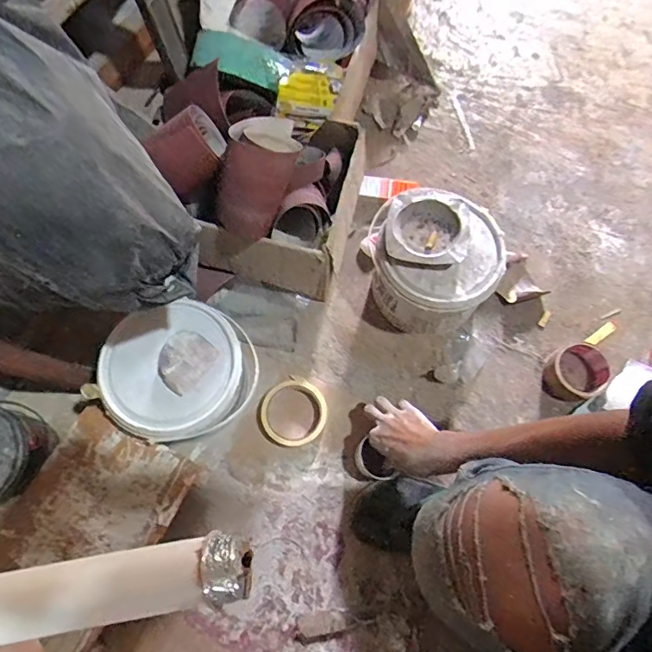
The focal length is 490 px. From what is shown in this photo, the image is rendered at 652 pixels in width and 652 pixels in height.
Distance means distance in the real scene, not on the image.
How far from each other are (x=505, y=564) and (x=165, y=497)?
0.47m

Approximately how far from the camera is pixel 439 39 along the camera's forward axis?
3.331ft

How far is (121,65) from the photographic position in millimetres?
793

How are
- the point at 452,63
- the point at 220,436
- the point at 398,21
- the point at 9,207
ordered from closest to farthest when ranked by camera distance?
the point at 9,207 → the point at 220,436 → the point at 398,21 → the point at 452,63

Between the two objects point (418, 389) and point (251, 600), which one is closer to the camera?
point (251, 600)

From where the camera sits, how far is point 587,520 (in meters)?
0.26

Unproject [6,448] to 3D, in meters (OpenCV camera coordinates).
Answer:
(-0.395, 0.151, 0.601)

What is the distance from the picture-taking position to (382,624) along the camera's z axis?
65.3 cm

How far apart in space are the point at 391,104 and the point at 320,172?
0.33 m

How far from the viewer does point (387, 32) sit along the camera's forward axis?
2.843ft

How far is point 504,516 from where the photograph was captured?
265 millimetres

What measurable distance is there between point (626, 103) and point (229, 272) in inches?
36.74

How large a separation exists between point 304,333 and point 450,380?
24.6 cm

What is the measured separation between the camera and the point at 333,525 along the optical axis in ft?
2.28

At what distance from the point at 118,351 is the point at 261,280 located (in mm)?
225

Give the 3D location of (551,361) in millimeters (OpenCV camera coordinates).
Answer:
(360, 57, 776)

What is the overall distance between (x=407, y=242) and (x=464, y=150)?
0.37 m

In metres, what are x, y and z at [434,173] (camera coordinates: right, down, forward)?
(0.203, -0.286, 0.913)

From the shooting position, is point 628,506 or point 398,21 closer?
point 628,506

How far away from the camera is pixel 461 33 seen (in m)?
1.04

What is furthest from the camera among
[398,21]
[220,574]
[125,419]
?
[398,21]

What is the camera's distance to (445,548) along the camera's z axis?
26.9cm
